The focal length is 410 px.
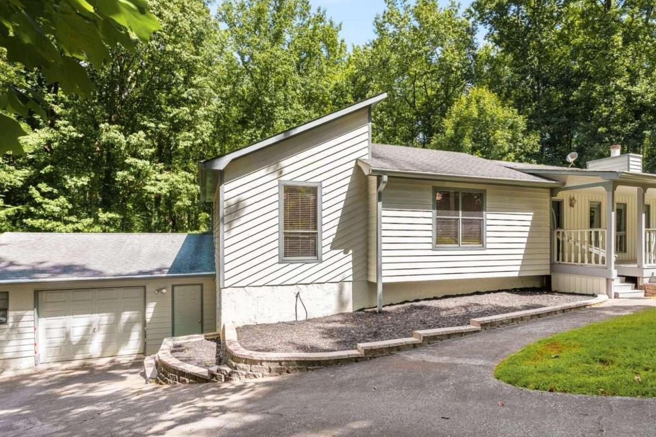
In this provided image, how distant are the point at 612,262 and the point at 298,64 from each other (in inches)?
904

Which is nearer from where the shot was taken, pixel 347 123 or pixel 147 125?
pixel 347 123

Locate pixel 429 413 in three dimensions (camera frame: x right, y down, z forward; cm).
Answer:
(114, 218, 449)

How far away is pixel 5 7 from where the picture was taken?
1576 mm

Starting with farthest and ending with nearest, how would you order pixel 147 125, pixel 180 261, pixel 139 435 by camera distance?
pixel 147 125 → pixel 180 261 → pixel 139 435

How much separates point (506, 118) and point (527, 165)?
970cm

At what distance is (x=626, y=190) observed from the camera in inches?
529

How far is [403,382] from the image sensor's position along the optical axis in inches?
221

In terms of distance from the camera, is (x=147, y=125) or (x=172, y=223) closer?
(x=147, y=125)

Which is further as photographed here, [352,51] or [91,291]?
[352,51]

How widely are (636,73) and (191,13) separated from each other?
22.8 meters

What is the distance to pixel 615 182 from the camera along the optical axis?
401 inches

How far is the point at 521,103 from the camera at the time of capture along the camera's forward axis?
27.0 meters

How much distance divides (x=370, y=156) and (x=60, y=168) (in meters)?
14.6

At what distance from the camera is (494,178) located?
1080 cm

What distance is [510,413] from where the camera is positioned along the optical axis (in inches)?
167

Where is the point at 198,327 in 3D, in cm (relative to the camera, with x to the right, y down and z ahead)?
(-391, 334, 1277)

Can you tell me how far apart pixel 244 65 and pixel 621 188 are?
2107 centimetres

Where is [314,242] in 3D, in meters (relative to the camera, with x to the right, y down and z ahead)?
(-0.31, 0.59, 9.96)

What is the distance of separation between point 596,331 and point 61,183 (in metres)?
19.9

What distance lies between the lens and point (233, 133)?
24088 millimetres

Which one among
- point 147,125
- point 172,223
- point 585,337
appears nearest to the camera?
point 585,337

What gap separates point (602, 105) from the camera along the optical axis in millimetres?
21283
